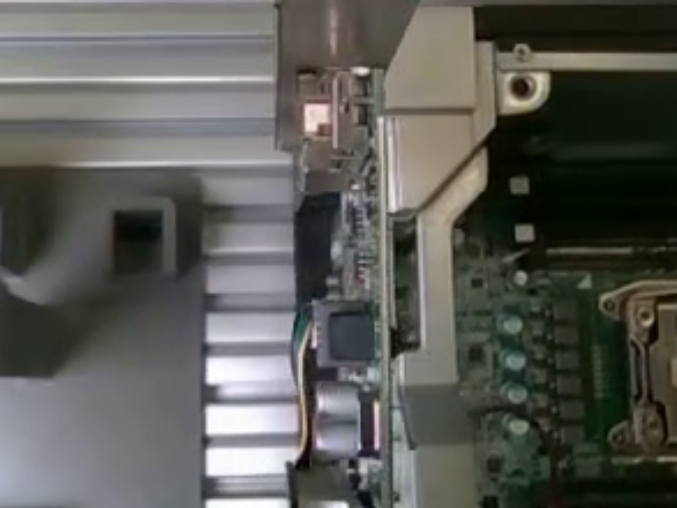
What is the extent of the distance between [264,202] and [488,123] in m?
0.177

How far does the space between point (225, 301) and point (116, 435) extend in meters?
0.075

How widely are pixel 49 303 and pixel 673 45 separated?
265 millimetres

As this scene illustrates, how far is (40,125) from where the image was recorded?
404 mm

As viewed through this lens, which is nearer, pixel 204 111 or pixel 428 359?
pixel 428 359

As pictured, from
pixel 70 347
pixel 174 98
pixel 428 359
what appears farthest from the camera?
pixel 174 98

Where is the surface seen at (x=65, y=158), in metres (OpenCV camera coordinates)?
(-0.124, -0.044, 0.403)

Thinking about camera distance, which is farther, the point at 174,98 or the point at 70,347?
the point at 174,98

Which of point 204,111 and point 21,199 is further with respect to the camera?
point 204,111

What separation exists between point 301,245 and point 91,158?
104 millimetres

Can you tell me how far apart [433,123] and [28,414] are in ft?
0.755

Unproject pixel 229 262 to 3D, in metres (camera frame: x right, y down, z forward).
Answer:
(-0.049, 0.004, 0.406)

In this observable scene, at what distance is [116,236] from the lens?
14.33 inches

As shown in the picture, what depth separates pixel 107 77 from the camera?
0.411 metres

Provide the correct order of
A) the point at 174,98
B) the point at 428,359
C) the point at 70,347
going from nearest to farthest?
the point at 428,359 < the point at 70,347 < the point at 174,98

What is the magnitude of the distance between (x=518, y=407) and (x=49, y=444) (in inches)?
7.84

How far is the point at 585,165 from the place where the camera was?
406 mm

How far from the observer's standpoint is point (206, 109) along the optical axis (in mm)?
414

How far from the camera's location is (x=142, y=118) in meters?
0.410

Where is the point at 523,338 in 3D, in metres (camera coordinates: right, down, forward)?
(0.077, 0.036, 0.395)

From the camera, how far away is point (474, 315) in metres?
0.395

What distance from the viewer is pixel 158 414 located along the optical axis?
38.7cm

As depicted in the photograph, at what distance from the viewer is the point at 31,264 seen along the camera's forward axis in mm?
389
